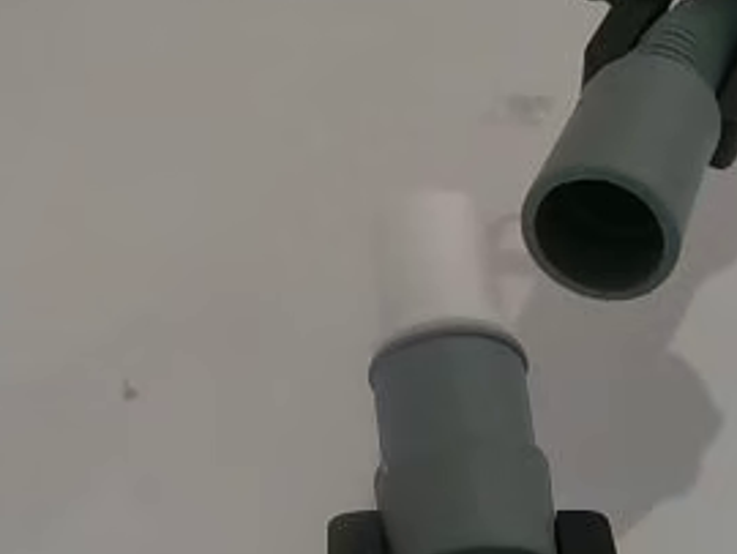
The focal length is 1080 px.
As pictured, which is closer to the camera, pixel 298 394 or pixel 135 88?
pixel 298 394

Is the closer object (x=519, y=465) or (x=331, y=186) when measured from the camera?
(x=519, y=465)

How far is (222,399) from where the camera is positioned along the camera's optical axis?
339 mm

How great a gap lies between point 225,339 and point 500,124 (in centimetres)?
13.3

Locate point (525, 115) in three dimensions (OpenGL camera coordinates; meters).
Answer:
(0.059, 0.059, -0.408)

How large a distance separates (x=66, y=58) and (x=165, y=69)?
0.046 meters

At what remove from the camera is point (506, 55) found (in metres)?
0.433

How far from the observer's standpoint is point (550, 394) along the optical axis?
1.059 ft

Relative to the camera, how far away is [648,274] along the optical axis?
193 mm

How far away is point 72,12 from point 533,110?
0.215m

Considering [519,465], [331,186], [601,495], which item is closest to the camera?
[519,465]

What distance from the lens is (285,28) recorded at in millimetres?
467

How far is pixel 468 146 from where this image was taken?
40.2cm

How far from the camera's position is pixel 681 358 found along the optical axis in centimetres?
32.5

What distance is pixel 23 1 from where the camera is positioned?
19.77 inches

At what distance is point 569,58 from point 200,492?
22.6 cm

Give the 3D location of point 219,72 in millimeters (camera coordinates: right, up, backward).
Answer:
(-59, 81, -454)

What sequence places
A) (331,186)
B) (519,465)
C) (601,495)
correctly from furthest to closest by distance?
1. (331,186)
2. (601,495)
3. (519,465)

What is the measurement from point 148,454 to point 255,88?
0.175 metres

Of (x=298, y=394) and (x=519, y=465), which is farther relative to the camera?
(x=298, y=394)

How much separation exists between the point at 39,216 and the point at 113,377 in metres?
0.090

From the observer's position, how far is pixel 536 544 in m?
0.149

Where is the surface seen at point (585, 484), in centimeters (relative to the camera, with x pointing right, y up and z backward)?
(6.2, -5.9, -30.0)
